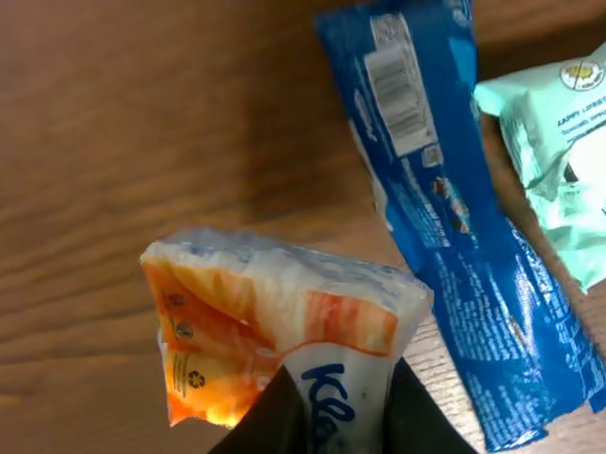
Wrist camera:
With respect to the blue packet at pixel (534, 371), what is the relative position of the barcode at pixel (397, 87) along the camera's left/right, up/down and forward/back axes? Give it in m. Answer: 0.049 left, 0.097 up, 0.006 back
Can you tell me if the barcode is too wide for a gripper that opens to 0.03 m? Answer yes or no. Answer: No
